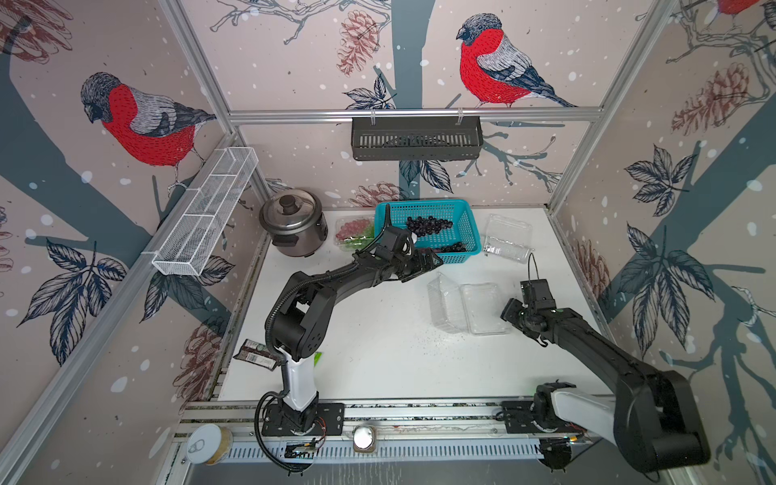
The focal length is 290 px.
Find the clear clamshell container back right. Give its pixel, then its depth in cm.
(508, 239), 113.4 cm
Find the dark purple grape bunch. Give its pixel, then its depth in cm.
(420, 226), 112.9 cm
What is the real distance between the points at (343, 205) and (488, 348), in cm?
79.3
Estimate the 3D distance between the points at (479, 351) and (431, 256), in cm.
32.1
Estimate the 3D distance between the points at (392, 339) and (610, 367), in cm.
55.2
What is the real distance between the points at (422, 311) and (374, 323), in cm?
15.6
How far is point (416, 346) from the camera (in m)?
0.871
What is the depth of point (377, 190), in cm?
122.4
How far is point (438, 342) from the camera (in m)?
0.881
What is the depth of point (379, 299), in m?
0.973
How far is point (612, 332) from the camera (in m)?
0.942
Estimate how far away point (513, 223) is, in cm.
118.5
